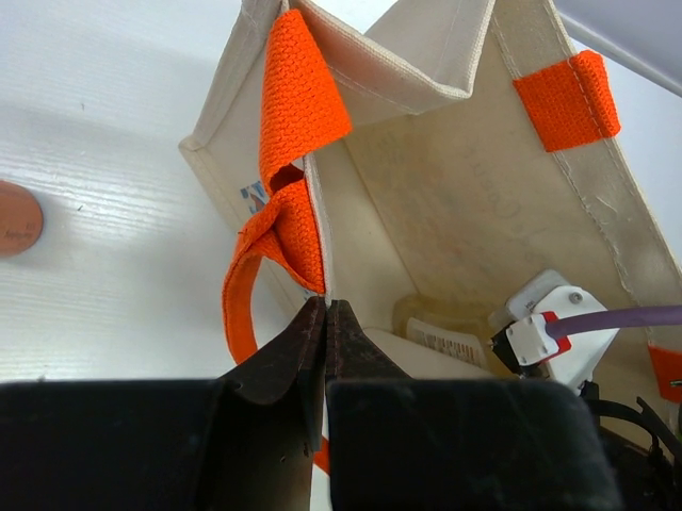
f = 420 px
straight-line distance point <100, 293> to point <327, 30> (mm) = 293
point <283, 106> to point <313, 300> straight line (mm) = 61
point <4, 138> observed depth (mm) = 299
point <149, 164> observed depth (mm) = 339
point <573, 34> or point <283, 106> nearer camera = point <283, 106>
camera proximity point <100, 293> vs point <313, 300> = point <313, 300>
